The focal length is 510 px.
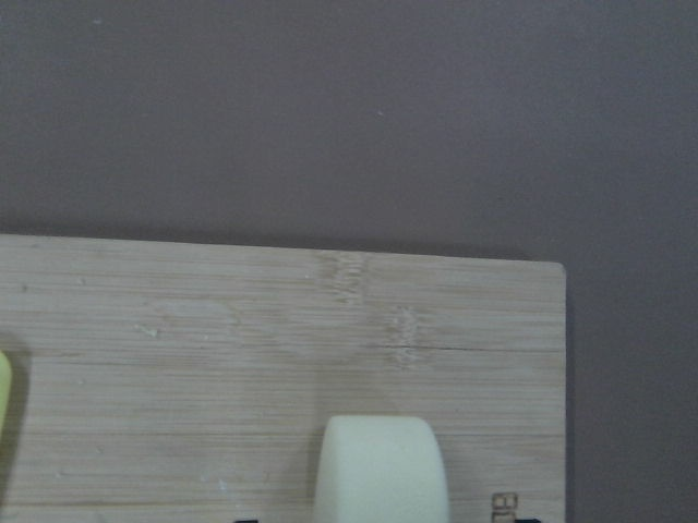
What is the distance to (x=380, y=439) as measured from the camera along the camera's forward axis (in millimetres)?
152

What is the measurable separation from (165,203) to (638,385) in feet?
0.672

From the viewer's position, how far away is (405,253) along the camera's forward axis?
203mm

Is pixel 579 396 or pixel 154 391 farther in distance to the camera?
pixel 579 396

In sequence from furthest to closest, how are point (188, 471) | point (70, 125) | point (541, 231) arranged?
1. point (541, 231)
2. point (70, 125)
3. point (188, 471)

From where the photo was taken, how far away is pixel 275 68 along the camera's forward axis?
0.203 m

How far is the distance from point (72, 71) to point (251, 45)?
6.9cm

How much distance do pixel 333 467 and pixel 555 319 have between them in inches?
4.08

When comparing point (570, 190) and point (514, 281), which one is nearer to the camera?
point (514, 281)

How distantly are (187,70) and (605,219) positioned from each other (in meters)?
0.183

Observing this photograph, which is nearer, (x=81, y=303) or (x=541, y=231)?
(x=81, y=303)

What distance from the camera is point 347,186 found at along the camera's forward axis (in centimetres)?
20.2

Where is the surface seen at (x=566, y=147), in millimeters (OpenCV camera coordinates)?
(93, -50, 218)

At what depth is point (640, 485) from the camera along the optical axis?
0.207 m

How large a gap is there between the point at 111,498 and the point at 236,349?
62 mm

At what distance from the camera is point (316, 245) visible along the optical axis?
198 mm

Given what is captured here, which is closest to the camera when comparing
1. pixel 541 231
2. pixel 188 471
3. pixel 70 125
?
pixel 188 471

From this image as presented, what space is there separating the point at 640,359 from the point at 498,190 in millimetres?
93

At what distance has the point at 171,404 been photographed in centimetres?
17.1

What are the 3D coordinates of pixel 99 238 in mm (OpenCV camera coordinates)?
(-92, -10, 188)

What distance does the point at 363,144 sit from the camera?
0.205m

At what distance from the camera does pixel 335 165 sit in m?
0.203

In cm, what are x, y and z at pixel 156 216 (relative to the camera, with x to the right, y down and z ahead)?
(-7.3, -1.8, 19.1)
